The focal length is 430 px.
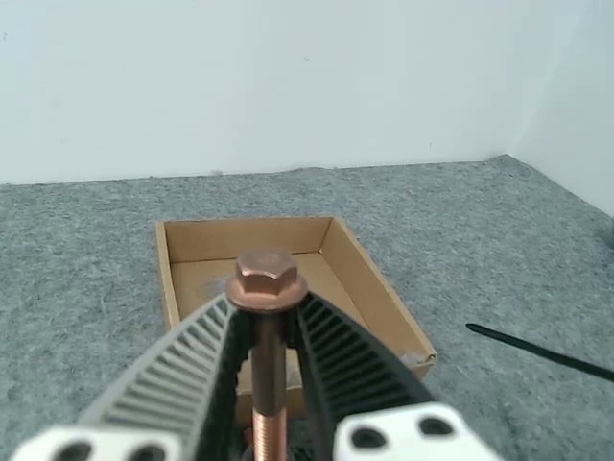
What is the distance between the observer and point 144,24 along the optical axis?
0.359 metres

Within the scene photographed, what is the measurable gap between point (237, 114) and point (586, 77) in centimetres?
49.8

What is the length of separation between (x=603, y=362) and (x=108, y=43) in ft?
1.583

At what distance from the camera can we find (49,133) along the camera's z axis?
14.70 inches

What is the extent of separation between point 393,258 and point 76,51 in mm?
324

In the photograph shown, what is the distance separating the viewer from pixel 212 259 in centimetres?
35.1

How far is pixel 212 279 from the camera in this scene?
332mm

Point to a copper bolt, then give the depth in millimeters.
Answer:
(270, 385), 123 millimeters

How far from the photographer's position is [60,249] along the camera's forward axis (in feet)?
1.079

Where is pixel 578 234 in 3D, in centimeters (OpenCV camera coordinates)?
(33.9, 0.4, 53.8)

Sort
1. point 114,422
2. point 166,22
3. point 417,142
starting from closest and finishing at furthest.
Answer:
point 114,422, point 166,22, point 417,142

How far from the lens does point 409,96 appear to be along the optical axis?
546mm

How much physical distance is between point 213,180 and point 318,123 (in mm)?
141

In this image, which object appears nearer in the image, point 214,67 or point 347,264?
point 347,264

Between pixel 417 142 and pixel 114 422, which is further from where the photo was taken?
pixel 417 142

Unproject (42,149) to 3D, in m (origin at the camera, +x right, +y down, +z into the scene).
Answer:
(-0.228, -0.071, 0.378)

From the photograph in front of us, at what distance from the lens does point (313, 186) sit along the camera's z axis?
1.628 feet

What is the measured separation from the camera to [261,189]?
0.467 meters
